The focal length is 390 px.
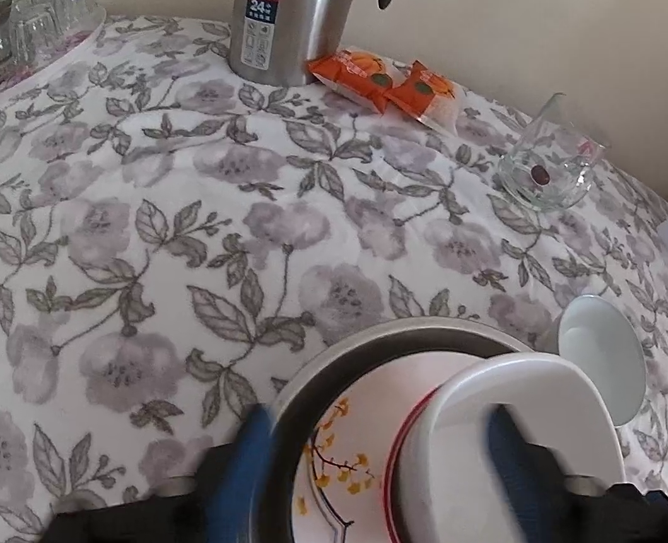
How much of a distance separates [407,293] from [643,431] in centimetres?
28.9

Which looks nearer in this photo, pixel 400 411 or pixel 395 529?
pixel 395 529

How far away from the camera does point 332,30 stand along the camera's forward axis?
35.9 centimetres

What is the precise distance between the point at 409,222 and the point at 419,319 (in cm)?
13.1

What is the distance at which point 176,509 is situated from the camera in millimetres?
68

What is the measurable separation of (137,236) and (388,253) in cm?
20.1

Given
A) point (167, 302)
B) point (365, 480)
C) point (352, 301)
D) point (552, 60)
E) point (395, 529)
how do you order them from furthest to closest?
point (552, 60)
point (352, 301)
point (167, 302)
point (365, 480)
point (395, 529)

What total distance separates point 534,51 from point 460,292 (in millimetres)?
385

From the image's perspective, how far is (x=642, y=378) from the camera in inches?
9.63

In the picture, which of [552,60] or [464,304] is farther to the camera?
[552,60]

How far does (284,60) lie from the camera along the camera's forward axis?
1.199ft

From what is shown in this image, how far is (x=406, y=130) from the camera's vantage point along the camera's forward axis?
38.7cm

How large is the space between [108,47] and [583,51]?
2.111 ft

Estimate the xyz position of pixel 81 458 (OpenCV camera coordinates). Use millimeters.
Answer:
(-170, 115, 192)

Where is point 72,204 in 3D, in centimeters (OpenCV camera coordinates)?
(-22.6, -6.3, 27.5)

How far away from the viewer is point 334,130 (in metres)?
0.351

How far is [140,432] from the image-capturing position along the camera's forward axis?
210mm

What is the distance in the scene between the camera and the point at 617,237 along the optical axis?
0.398 metres

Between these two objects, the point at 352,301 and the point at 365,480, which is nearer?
the point at 365,480

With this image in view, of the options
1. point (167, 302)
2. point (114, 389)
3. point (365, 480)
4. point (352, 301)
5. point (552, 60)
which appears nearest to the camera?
point (365, 480)

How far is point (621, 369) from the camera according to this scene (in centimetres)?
26.1

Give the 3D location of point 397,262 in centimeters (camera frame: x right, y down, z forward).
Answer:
(5.0, -0.7, 30.8)

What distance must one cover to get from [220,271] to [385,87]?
25.7 cm
